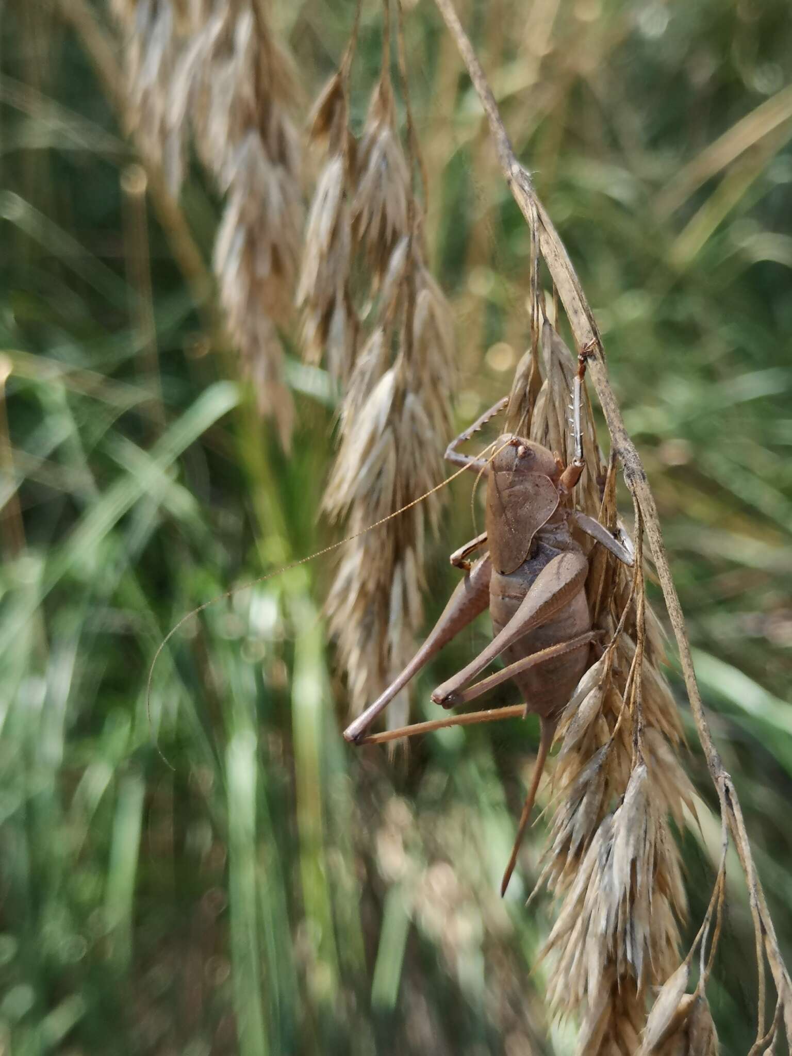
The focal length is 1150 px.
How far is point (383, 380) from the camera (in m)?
0.086
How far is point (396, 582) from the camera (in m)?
0.090
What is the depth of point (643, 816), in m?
0.065
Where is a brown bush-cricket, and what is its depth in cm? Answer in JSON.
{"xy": [517, 590], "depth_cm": 7.0}
